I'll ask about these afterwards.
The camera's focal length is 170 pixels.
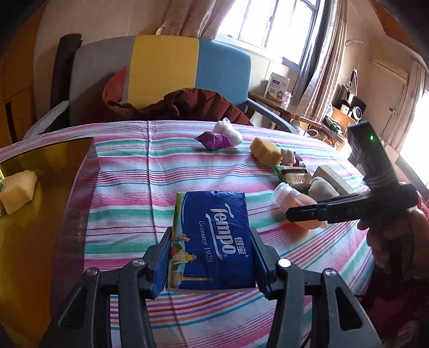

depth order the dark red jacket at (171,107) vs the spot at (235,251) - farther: the dark red jacket at (171,107)
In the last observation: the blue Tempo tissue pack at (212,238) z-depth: 9.7cm
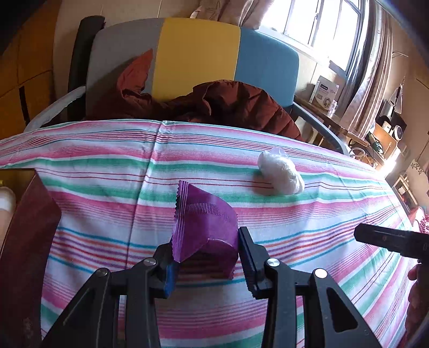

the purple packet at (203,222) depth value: 9.1cm
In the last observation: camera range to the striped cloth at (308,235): 15.3cm
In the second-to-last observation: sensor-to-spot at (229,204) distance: 11.5cm
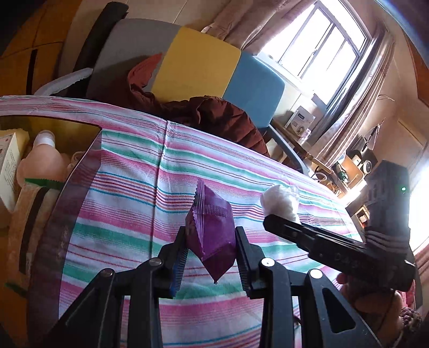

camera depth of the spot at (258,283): 6.6cm
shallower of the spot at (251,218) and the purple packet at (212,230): the purple packet at (212,230)
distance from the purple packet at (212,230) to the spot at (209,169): 20.4cm
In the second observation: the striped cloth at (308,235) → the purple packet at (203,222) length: 13.1cm
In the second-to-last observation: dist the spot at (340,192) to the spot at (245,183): 20.7cm
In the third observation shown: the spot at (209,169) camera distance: 29.0cm
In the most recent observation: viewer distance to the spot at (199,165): 28.2cm
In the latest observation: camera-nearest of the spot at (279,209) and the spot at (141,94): the spot at (279,209)
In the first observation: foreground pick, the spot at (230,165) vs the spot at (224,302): the spot at (224,302)
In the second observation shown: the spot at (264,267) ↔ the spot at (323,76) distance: 157.2cm
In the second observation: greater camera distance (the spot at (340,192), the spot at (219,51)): the spot at (219,51)
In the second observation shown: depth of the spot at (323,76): 89.9cm
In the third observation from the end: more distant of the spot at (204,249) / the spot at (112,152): the spot at (112,152)
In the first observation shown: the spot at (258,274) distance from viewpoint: 8.2cm
